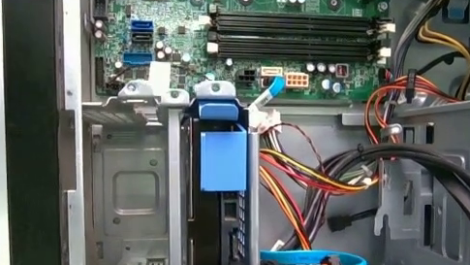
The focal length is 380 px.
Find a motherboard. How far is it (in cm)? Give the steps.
Position in the image: (200, 3)
Opposite edges: (92, 10), (388, 13)
Apparent size = √((388 − 92)² + (13 − 10)²) = 296 px
Actual size ≈ 24.0 cm
Distance from the camera = focal length × actual size ÷ apparent size = 380 × 24.0 ÷ 296 = 30.8 cm
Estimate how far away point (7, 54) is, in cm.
14.1
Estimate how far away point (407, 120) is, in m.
0.299
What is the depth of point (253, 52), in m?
0.303
